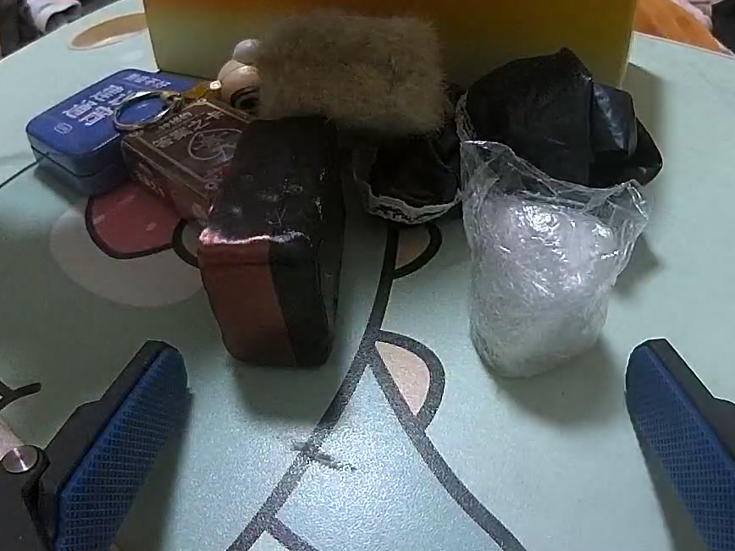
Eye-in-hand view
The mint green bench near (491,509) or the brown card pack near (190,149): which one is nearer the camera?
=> mint green bench
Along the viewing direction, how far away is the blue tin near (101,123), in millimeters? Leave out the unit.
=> 181
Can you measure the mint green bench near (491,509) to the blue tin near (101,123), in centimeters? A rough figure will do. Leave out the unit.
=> 19
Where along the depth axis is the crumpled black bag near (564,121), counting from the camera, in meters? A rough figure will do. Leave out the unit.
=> 0.14
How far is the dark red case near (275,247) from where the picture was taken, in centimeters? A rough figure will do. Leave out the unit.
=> 10
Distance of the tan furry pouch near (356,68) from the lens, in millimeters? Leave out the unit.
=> 138
